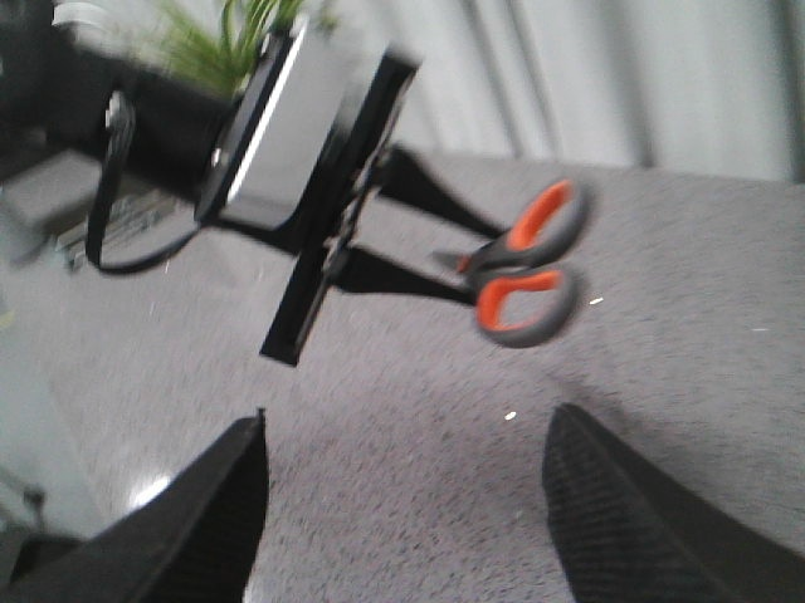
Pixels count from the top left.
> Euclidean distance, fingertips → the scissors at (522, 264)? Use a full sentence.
From the end effector fingertips to the scissors at (522, 264) it is 18.5 cm.
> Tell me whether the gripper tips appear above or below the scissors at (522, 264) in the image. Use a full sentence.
The gripper tips appear below the scissors at (522, 264) in the image.
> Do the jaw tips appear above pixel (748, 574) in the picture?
Yes.
